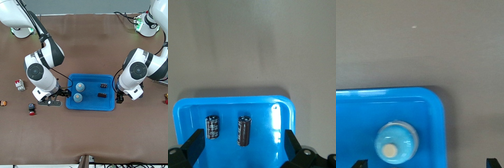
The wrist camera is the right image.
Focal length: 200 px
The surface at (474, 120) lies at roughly 12 in from the camera.
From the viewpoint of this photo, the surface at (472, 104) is 12 in away.
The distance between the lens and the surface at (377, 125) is 13 in.
